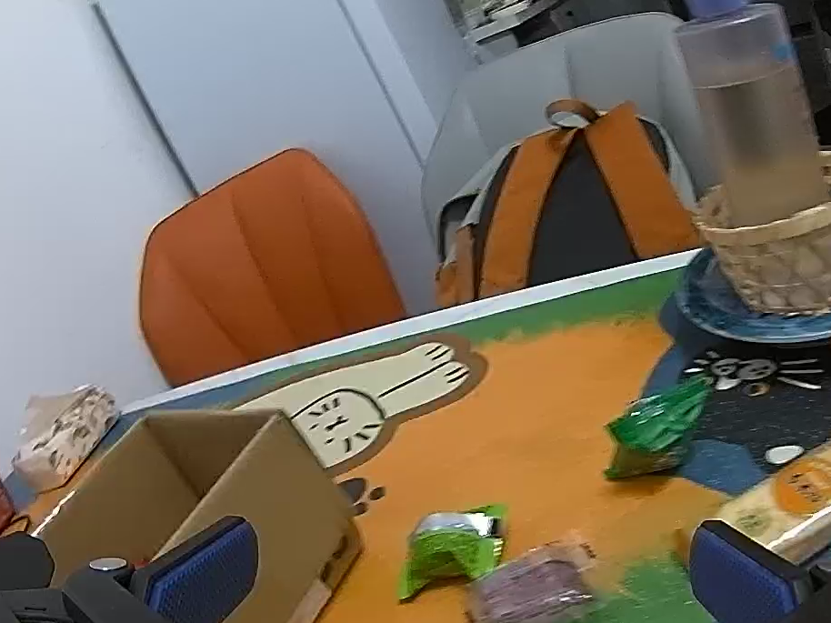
If the orange-and-cream cracker pack were pushed toward the left edge of the photo, would it get horizontally farther from the darker green packet at pixel (x=655, y=434)?
Answer:
no
After a horizontal mirror of the image, is the orange-and-cream cracker pack found to the right or left of the purple-wrapped snack?
Answer:
left
Splitting the image down the middle, would the right piece hold less or more of the blue plate at pixel (x=715, y=306) than the left piece?
Answer:
more
